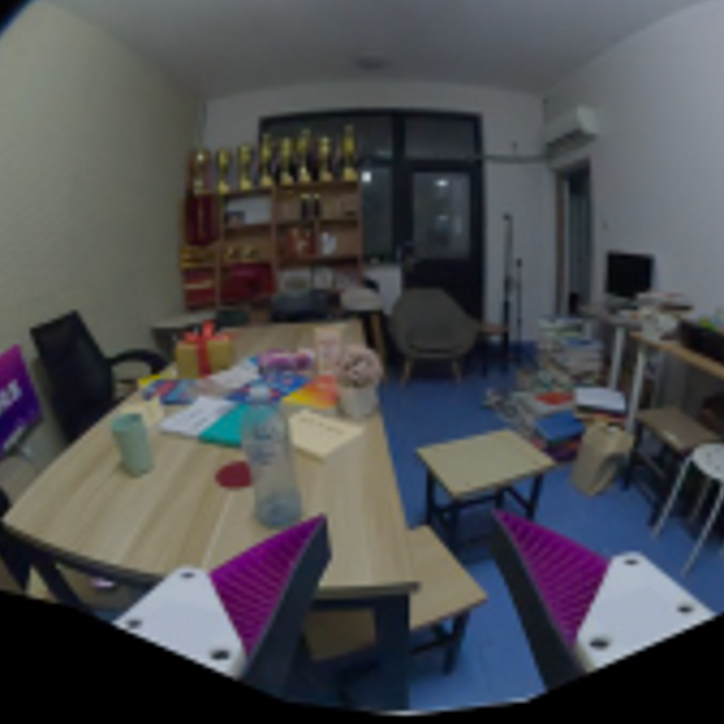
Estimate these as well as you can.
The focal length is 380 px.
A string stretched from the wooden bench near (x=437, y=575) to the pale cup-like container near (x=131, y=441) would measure 0.75 meters.
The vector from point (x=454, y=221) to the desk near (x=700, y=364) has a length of 3.00 meters.
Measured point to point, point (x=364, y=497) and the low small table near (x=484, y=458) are 0.76 meters apart.
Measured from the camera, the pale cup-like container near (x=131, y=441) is 0.63 meters away.
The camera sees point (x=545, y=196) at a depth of 3.52 meters.
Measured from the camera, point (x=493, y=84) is 2.99 meters away.
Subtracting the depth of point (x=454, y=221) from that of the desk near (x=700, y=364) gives -2.57 meters.
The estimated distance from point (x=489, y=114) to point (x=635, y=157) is 1.93 meters.
